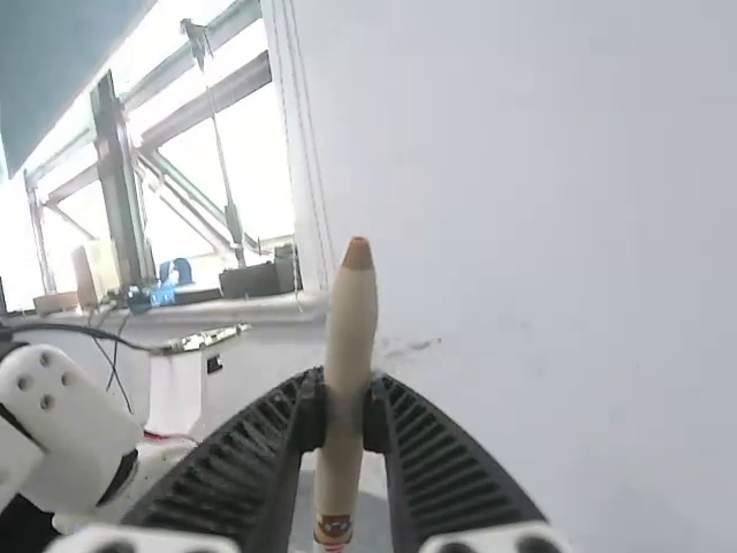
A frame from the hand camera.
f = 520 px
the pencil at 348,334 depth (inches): 4.8
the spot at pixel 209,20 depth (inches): 38.9
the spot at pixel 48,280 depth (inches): 72.1
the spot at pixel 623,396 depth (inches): 19.3
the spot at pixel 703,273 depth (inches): 16.7
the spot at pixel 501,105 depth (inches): 20.7
